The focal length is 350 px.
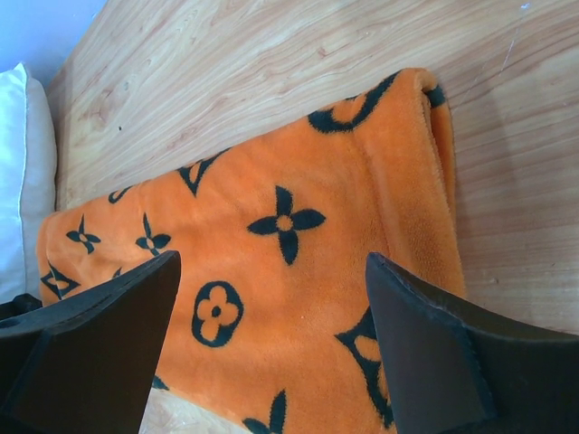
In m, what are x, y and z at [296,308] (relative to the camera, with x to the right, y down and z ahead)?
(0.006, 0.059, 0.221)

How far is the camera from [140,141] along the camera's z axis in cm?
41.8

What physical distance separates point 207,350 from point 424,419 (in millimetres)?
218

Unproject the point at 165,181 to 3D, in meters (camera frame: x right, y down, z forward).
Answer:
(-0.104, -0.029, 0.300)

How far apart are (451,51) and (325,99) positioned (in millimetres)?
83

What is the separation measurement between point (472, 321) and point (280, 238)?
159 mm

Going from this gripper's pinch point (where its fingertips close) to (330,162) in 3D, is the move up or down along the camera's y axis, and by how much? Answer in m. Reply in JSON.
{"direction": "up", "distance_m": 0.049}

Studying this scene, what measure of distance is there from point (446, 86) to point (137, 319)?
0.185 m

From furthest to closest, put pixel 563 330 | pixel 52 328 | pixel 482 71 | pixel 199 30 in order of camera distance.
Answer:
1. pixel 199 30
2. pixel 482 71
3. pixel 563 330
4. pixel 52 328

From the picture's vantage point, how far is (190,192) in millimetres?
278

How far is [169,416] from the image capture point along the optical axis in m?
0.359

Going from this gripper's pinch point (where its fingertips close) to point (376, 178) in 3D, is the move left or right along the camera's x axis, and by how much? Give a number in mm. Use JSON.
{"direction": "right", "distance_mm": 51}

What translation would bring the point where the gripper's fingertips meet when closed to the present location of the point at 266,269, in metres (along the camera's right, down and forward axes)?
(-0.007, 0.018, 0.088)

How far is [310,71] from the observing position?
25.0cm

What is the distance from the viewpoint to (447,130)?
17.2 centimetres

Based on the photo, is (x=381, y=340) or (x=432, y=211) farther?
(x=432, y=211)

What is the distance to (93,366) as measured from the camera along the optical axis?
83 mm

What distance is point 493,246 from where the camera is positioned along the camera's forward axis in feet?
0.562

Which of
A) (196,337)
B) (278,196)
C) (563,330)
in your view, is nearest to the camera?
(563,330)

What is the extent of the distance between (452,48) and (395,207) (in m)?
0.095

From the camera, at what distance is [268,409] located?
231 millimetres

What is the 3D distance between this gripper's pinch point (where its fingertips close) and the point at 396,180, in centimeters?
7.1

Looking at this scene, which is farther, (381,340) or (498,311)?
(498,311)

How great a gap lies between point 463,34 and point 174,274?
18.7cm

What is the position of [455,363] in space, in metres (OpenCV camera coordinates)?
(0.035, 0.031, 0.072)

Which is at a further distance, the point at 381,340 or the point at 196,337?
the point at 196,337

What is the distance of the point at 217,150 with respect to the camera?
31.8 cm
